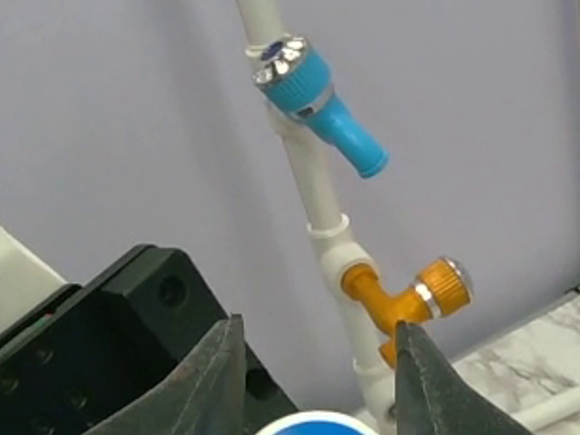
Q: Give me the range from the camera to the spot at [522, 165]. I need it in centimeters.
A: 84.6 centimeters
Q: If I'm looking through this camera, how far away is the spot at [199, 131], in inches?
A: 27.2 inches
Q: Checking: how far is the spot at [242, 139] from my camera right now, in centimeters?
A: 70.9 centimeters
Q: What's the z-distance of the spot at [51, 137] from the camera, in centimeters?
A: 64.7 centimeters
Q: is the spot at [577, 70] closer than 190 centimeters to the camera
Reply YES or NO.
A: YES
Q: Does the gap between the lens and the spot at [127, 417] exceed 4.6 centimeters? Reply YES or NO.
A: YES
